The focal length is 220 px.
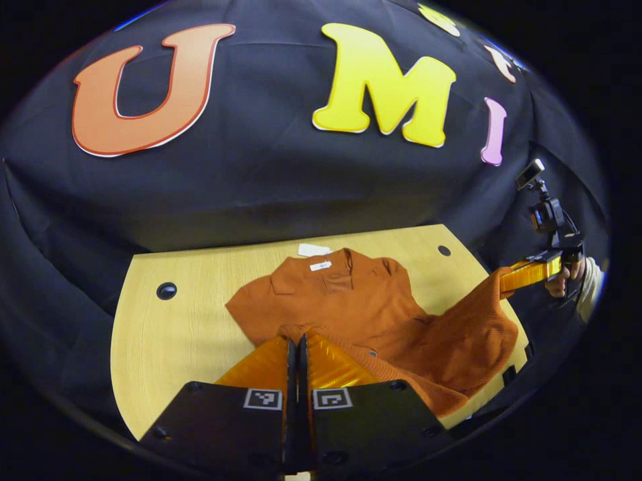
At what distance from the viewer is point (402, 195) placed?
50.4cm

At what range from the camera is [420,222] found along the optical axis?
0.651 m

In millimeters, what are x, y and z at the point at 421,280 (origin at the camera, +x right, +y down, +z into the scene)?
(274, 119, 524)

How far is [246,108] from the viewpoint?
0.857 ft

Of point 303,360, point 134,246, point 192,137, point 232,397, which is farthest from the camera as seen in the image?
point 134,246

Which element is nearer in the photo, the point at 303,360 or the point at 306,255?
the point at 303,360

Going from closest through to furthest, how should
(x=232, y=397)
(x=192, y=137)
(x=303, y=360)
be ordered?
(x=232, y=397)
(x=303, y=360)
(x=192, y=137)

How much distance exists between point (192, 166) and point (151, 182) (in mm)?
84

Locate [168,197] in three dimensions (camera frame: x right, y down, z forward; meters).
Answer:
(-0.277, -0.094, 0.312)

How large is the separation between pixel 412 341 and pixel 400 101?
0.539m

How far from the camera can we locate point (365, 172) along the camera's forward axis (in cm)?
41.7

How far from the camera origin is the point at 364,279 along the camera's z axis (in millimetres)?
490

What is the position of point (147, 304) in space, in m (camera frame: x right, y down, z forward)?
(-0.380, 0.161, 0.337)

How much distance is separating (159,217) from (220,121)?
0.241m

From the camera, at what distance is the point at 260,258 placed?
48.1cm

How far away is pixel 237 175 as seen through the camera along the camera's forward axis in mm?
341

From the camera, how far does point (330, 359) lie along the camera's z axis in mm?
96

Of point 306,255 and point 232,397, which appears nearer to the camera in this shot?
point 232,397

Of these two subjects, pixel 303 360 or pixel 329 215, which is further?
pixel 329 215

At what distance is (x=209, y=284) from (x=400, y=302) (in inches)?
17.00

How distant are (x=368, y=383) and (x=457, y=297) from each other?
56.3 centimetres

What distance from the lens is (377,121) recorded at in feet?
1.095

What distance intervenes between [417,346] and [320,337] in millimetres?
358
